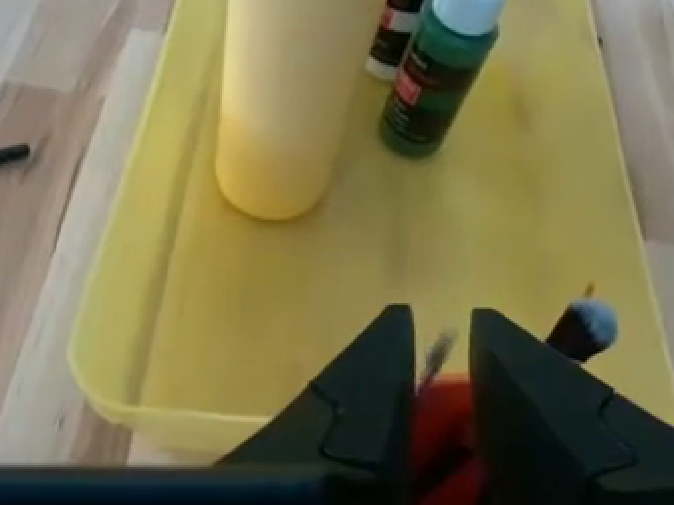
1. If a robot asked for the item further right, in the camera's view, chose wrongly, which did it take, the big yellow bottle at <284, 42> or the green bottle at <437, 68>?
The big yellow bottle
2. If a robot used the green bottle at <437, 68>'s position as its estimate of where the big yellow bottle at <284, 42> is, which way would that estimate be off in the image, left or right?
Right
